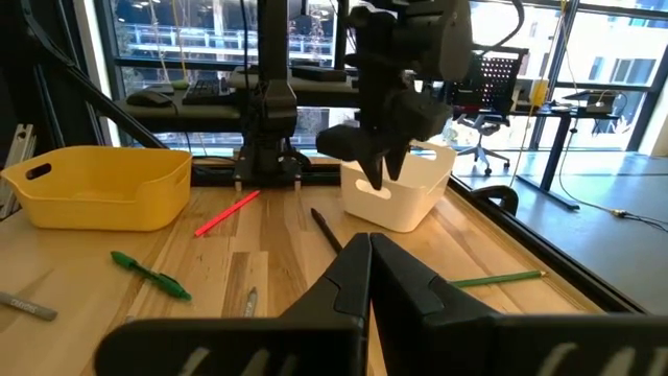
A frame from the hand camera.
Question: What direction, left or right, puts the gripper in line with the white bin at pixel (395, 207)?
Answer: Should be right.

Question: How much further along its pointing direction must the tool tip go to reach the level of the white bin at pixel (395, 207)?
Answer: 35.4 cm in the pointing direction.

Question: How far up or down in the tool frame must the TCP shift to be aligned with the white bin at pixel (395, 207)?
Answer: Shift 14.2 cm down.

